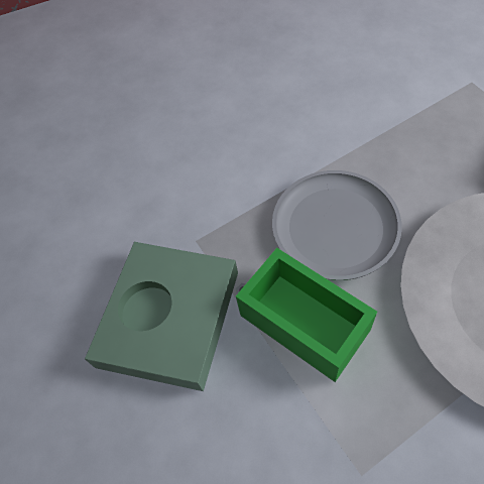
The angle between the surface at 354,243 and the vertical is 90°.
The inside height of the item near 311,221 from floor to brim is 0.011 m.
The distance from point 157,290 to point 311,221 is 0.186 m.
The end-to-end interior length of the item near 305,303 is 0.100 m.
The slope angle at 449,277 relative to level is 15°.
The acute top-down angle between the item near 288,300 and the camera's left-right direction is 39°.
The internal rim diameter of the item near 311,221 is 0.136 m.
